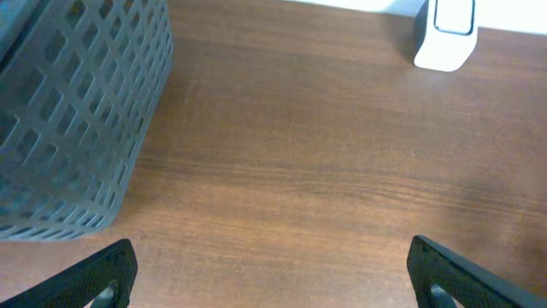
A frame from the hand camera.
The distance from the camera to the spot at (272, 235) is 38.5 centimeters.
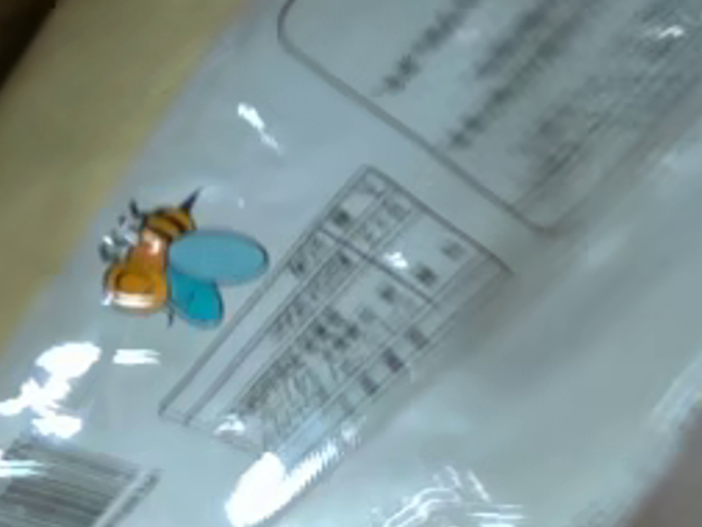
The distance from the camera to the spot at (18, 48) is 10.7 centimeters.
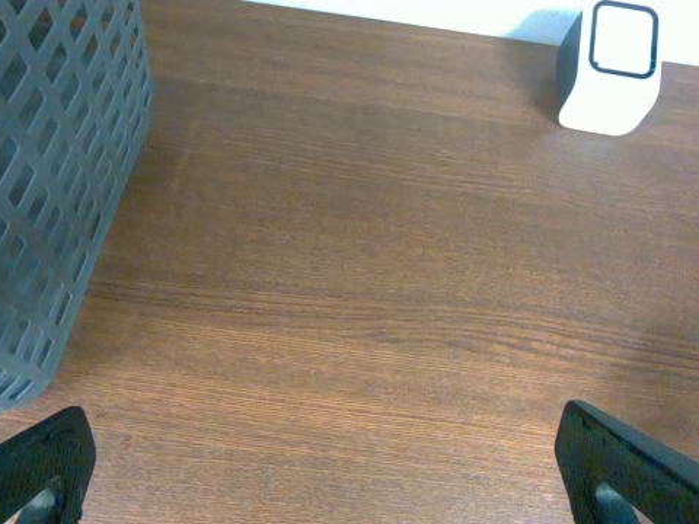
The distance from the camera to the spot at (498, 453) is 38.9 centimeters.
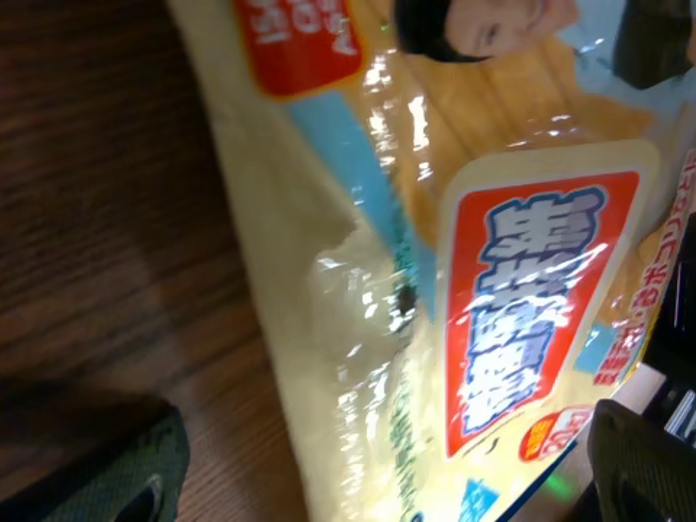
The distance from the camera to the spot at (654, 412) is 41.9 centimeters.
